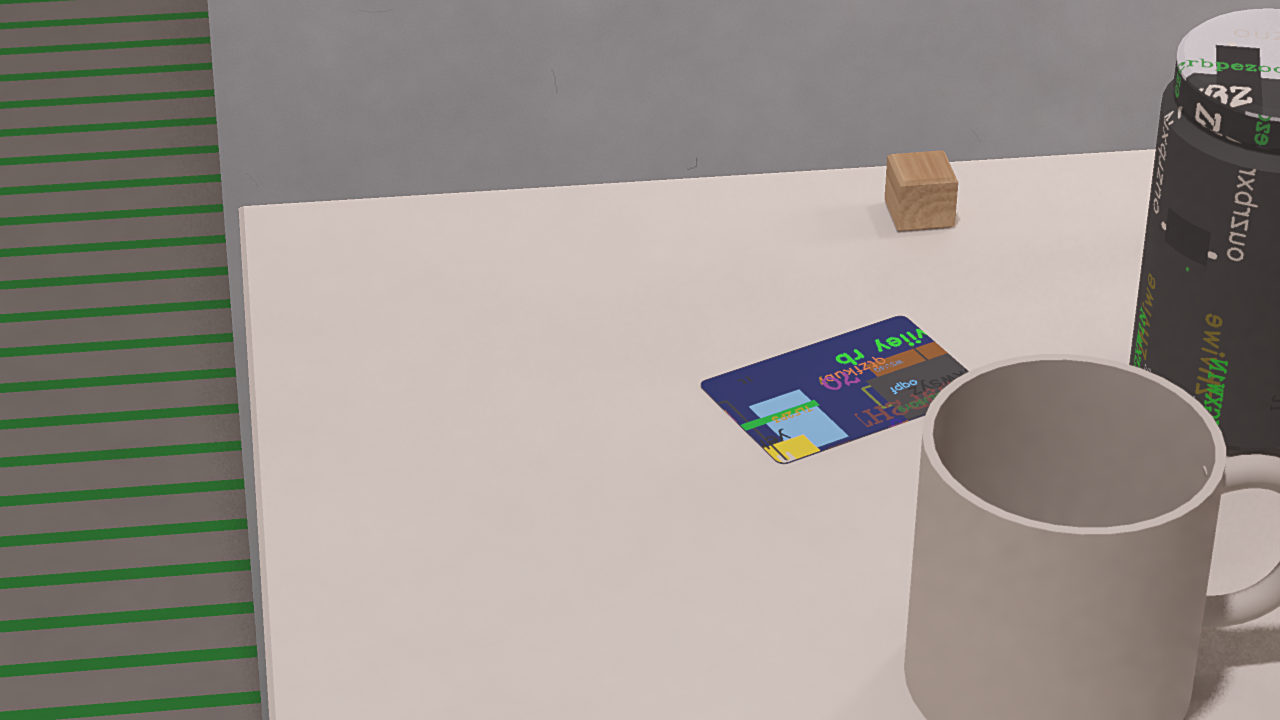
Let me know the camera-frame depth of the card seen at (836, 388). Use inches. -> 42.8
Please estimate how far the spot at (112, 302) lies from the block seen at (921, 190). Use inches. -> 55.1
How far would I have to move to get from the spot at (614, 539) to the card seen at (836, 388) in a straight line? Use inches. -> 4.4
